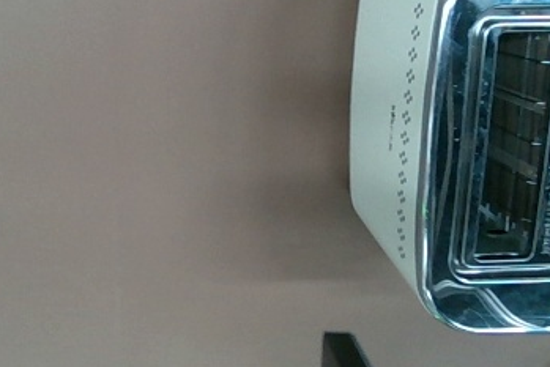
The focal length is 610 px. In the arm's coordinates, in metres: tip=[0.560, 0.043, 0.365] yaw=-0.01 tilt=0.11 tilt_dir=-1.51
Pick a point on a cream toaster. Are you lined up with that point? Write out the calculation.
Cream toaster: at (397, 137)
Going straight down, the gripper lands at: (167, 98)
Error right in the image ≈ 0.153 m
Error up in the image ≈ -0.005 m
Image right, in the arm's axes = (cos(yaw), sin(yaw)) = (cos(-0.01), sin(-0.01)) = (1.000, -0.010)
Image up, in the arm's axes = (-sin(yaw), cos(yaw)) = (0.010, 1.000)
Move = error right × image right + error up × image up = 0.153 × (1.000, -0.010) + (-0.005) × (0.010, 1.000) = (0.153, -0.007) m
Goal = tip + move = (0.560, 0.043) + (0.153, -0.007) = (0.713, 0.036) m
Distance to move = √(0.153² + (-0.007)²) = 0.153 m
Lined up (within 0.02 m)? 0.153 ≥ 0.02, so no
